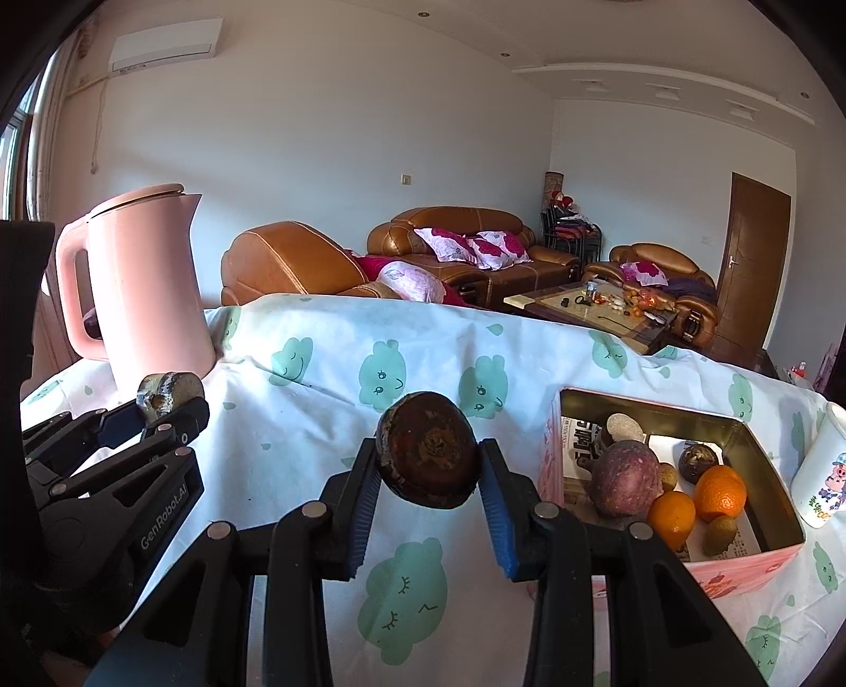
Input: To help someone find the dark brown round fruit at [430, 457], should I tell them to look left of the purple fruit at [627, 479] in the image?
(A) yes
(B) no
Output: (A)
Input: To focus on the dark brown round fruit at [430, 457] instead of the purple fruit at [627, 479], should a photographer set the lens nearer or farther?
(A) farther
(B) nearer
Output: (B)
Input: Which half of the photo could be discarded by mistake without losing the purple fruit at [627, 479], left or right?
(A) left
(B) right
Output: (A)
